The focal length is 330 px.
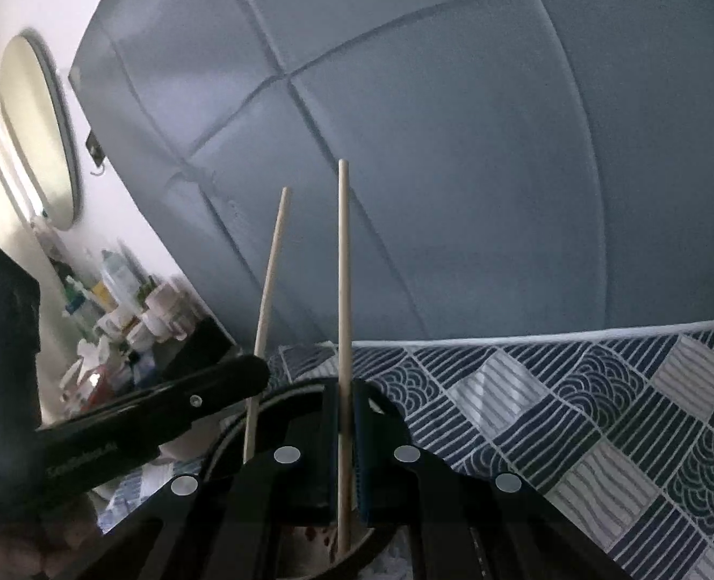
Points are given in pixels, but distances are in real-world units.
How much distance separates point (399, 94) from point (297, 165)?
0.121 metres

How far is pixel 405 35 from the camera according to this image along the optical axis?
18.2cm

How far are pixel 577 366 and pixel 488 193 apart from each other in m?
0.183

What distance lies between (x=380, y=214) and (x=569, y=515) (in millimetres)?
297

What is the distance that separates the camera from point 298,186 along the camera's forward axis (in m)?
0.309

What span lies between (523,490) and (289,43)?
309 millimetres

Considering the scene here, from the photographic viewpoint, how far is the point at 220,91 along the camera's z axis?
0.266 m

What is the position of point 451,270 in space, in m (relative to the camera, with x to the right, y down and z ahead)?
(0.089, -0.019, 0.301)

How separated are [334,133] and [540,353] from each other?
0.932 feet

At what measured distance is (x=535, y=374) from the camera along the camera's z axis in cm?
27.9

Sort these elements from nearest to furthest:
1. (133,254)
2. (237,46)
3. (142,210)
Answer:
(237,46) → (142,210) → (133,254)

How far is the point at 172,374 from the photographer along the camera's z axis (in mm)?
494

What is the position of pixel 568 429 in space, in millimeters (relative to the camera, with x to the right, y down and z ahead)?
(179, 113, 217)

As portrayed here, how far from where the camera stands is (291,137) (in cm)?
27.5

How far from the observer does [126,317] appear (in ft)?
2.100

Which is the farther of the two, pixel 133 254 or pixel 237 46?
pixel 133 254

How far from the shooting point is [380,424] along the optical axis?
9.4 centimetres

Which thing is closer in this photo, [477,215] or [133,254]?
[477,215]

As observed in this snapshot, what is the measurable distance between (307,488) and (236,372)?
0.080 m

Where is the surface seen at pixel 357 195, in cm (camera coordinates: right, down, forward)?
(0.1, -8.6, 29.0)

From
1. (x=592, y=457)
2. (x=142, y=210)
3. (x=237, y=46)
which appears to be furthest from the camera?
(x=142, y=210)

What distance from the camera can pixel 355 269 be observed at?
0.352 metres
